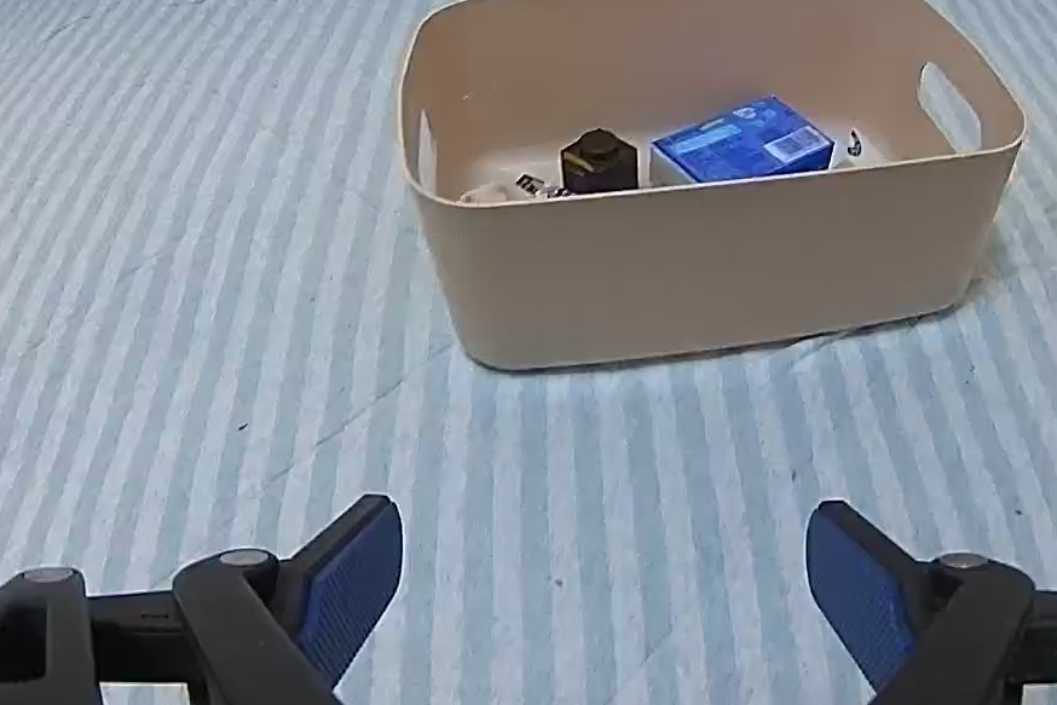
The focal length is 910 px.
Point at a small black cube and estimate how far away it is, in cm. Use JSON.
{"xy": [598, 157], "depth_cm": 51.0}
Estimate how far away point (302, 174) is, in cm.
54.7
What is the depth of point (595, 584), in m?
0.366
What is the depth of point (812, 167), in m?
0.516
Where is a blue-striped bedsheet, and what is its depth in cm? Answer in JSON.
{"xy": [3, 296], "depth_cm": 46.8}
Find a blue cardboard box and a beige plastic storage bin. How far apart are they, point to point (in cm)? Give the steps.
Blue cardboard box: pixel (743, 139), depth ≈ 52.7 cm
Beige plastic storage bin: pixel (716, 284), depth ≈ 41.1 cm
Gap in the image plane ≈ 9.3 cm
Depth gap = 52.7 − 41.1 = 11.6 cm
Straight-line distance = √(gap in the image plane² + depth gap²) = √(9.3² + 11.6²) = 14.9 cm
